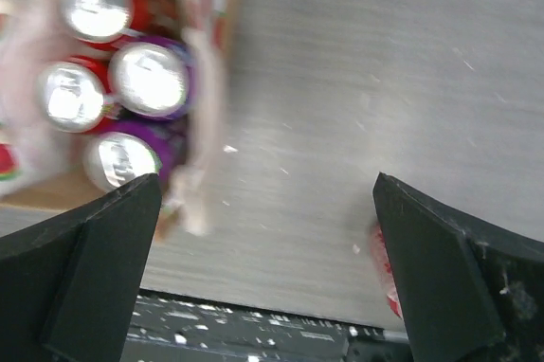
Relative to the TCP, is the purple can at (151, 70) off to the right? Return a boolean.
False
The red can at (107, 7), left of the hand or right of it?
left
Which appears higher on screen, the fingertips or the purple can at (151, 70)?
The purple can at (151, 70)
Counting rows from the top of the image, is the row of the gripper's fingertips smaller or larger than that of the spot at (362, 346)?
Smaller
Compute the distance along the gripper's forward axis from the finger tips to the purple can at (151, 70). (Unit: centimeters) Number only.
13.7
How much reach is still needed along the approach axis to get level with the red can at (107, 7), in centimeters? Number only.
16.5
